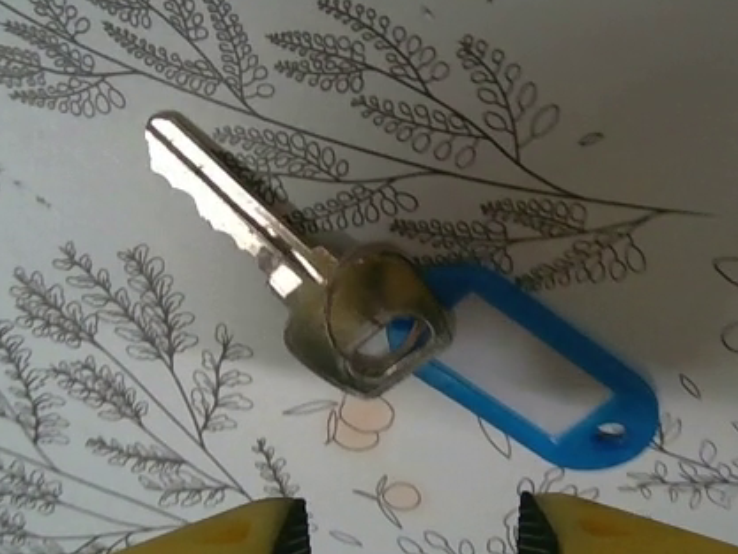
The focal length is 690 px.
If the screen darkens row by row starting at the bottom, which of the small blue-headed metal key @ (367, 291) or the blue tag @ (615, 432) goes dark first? The blue tag.
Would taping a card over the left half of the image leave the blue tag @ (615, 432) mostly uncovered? Yes.
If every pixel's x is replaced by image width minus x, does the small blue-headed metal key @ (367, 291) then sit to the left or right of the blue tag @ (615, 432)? Right.
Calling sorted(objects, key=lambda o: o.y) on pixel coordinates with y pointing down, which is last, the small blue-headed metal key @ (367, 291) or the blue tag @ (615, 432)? The blue tag.
